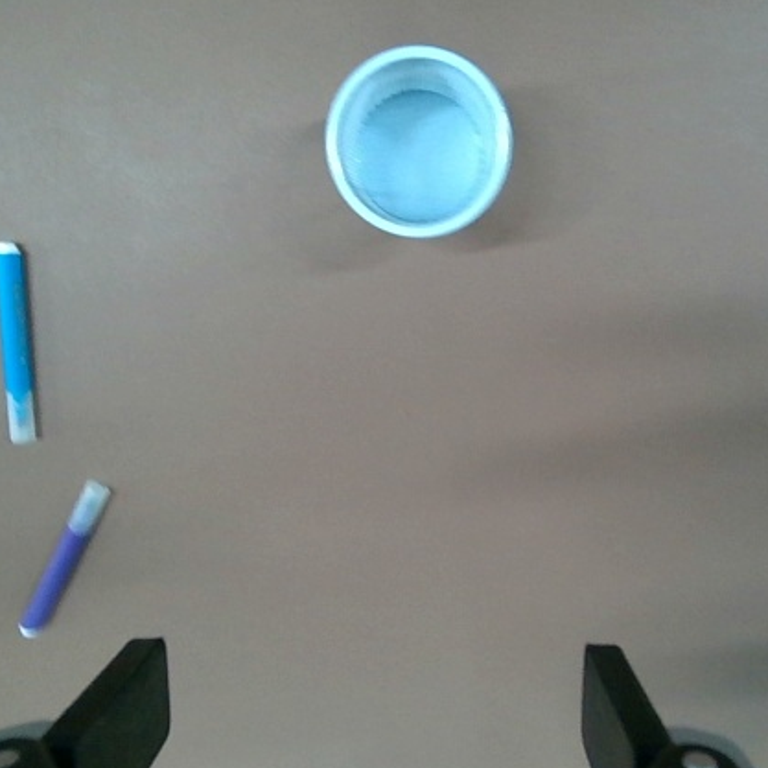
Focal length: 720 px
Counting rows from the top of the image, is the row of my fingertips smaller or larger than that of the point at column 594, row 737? smaller
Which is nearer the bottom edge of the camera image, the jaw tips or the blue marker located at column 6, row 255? the jaw tips
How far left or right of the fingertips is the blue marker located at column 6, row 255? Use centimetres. left by 25.8
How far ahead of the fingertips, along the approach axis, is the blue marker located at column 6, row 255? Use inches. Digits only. 12.1
